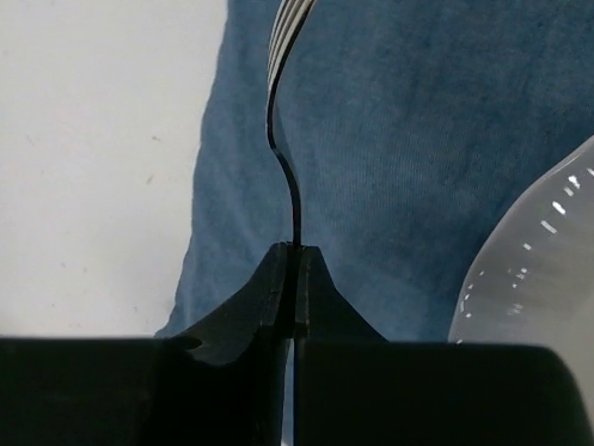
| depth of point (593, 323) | 0.14m |
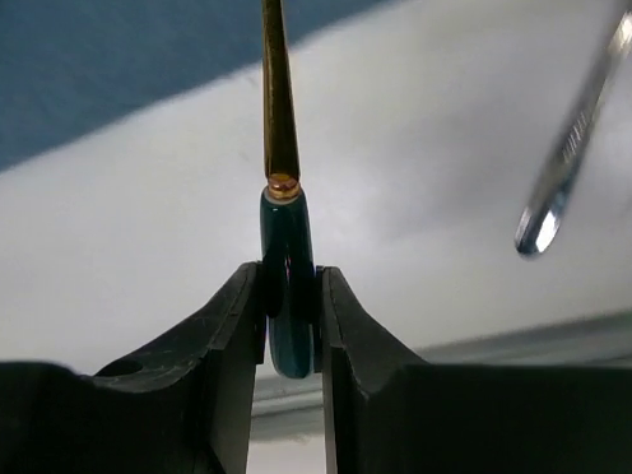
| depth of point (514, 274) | 0.25m |
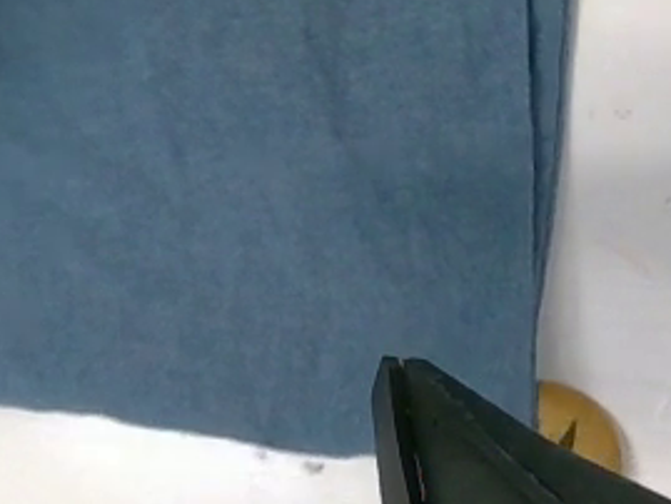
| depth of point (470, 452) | 0.11m |
